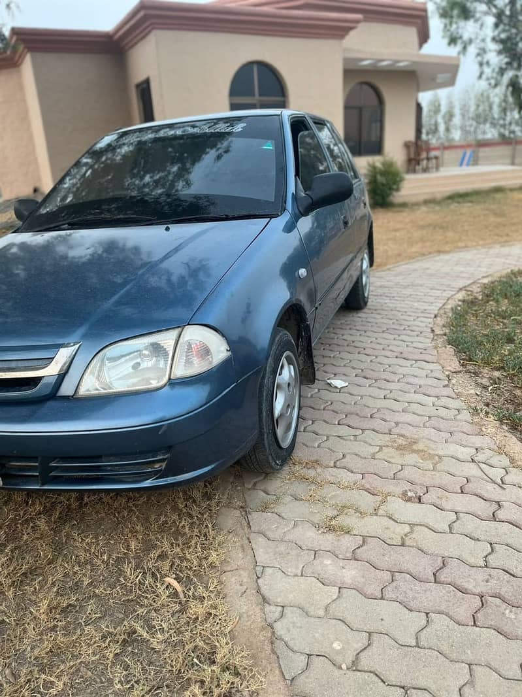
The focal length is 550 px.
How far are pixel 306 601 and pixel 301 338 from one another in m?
1.50

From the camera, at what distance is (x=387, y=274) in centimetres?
764

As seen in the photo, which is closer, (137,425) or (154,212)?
(137,425)

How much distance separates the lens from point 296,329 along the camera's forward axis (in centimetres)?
315

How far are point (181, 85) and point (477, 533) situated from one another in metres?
11.8

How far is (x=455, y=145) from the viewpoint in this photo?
33.6m

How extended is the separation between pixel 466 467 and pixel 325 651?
4.61 ft

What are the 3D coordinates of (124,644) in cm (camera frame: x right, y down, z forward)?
(-49, 105, 196)

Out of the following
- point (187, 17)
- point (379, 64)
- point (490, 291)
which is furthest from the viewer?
point (379, 64)

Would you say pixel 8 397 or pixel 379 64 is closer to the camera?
pixel 8 397

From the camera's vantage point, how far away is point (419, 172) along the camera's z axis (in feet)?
64.3

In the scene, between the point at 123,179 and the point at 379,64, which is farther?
the point at 379,64

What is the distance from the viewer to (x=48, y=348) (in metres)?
2.11

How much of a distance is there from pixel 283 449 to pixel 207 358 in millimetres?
894

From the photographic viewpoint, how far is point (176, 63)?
11.7m

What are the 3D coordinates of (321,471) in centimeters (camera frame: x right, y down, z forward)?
(32, 65, 292)

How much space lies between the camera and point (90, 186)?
11.9ft

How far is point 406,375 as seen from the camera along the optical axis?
4145mm

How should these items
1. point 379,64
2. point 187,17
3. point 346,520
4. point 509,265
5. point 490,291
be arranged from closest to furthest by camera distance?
point 346,520 < point 490,291 < point 509,265 < point 187,17 < point 379,64

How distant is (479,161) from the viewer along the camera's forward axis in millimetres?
31812

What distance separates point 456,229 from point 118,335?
10.2 meters

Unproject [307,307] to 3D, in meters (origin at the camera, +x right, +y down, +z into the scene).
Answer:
(0.27, -0.23, 3.15)

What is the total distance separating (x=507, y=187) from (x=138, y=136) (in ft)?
57.3
